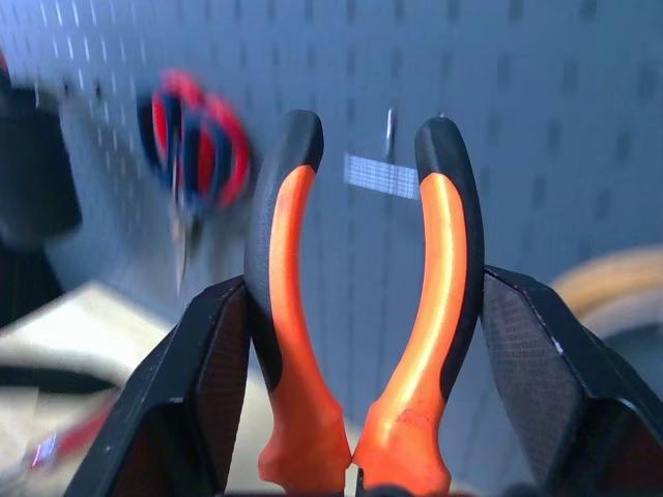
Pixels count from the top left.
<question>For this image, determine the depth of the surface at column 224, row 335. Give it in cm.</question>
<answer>7.5</answer>
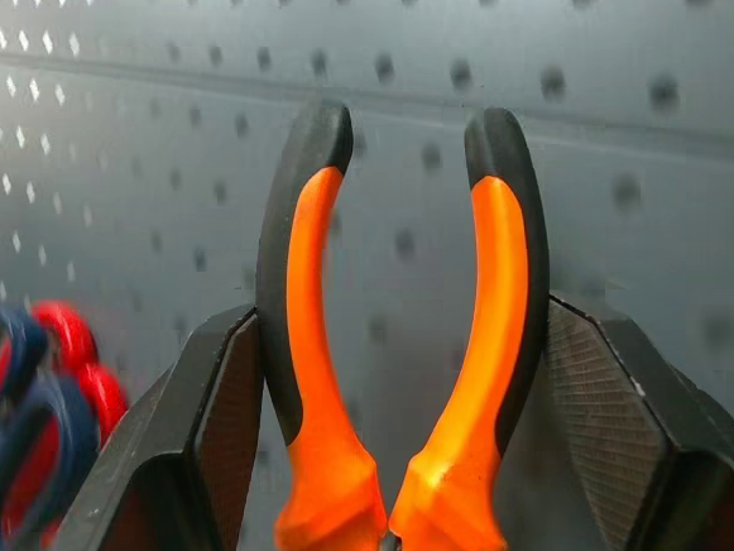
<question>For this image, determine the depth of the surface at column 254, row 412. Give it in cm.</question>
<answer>8.3</answer>
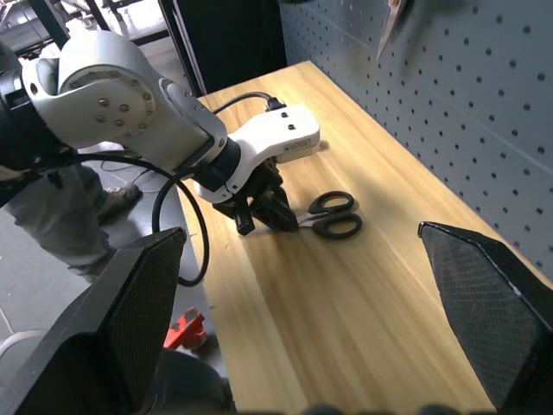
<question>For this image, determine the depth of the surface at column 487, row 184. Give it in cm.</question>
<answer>33.2</answer>
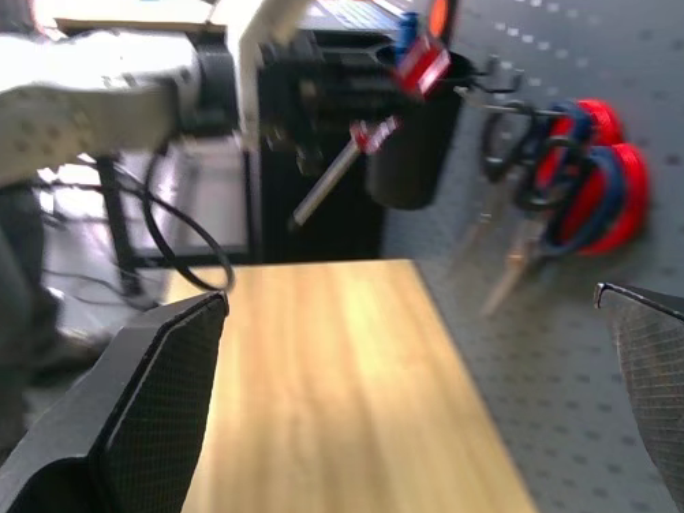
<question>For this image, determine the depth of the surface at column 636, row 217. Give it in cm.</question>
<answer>26.5</answer>
